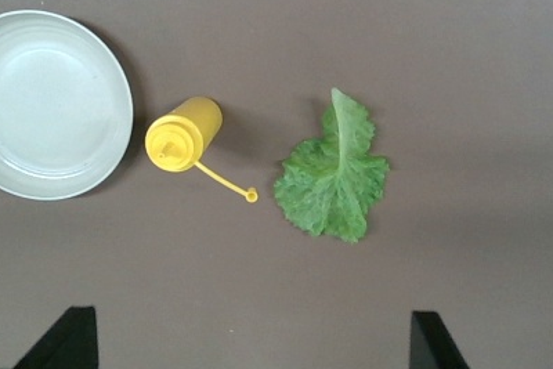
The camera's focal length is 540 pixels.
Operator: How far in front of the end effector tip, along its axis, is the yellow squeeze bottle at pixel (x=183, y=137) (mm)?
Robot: 267 mm ahead.
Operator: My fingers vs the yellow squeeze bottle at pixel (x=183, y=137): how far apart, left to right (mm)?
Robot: 75 mm left or so.
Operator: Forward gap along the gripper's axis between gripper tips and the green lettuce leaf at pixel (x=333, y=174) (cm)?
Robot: Roughly 39.9 cm.
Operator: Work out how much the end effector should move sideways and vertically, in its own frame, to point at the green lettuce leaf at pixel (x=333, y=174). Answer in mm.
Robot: You'd move 57 mm right and 36 mm down.
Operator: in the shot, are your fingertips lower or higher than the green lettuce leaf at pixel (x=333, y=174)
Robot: The fingertips are lower in the shot.
